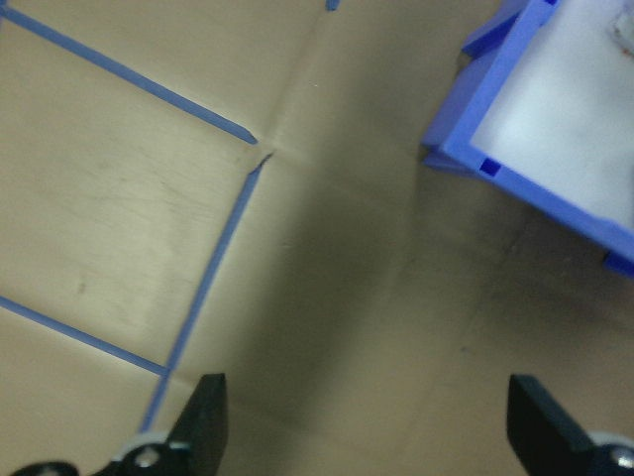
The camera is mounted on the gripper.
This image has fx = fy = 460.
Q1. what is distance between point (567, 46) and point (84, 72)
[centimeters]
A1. Just about 40.2 centimeters.

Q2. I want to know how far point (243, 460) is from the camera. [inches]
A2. Estimated at 18.4 inches.

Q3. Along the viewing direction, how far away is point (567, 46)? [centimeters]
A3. Around 36.2 centimeters.

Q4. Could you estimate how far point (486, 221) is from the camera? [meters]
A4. Depth: 0.417 meters.

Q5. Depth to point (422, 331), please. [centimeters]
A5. Around 43.8 centimeters.

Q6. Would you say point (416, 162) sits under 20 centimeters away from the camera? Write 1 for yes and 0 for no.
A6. 0

